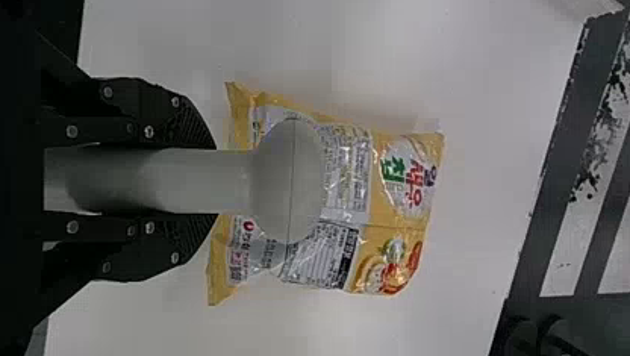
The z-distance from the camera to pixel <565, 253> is 206 centimetres.
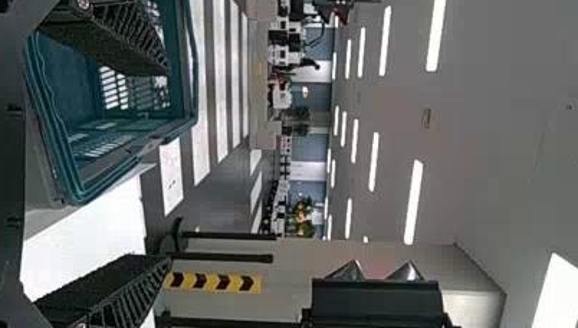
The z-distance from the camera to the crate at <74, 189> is 22 centimetres.
